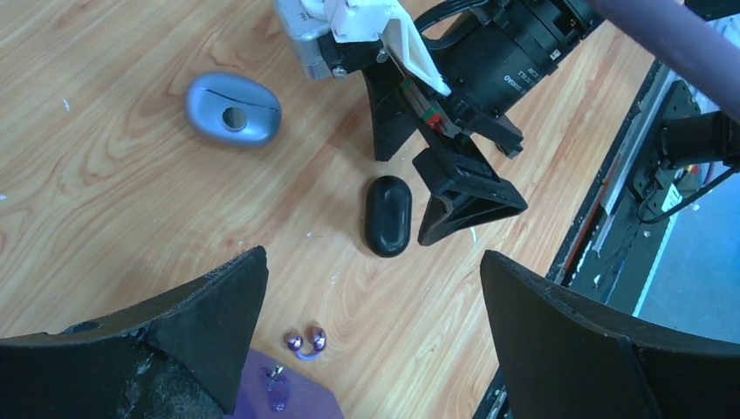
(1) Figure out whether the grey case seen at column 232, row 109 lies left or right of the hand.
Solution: left
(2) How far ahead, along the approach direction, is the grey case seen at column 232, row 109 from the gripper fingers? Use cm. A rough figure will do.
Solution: 13cm
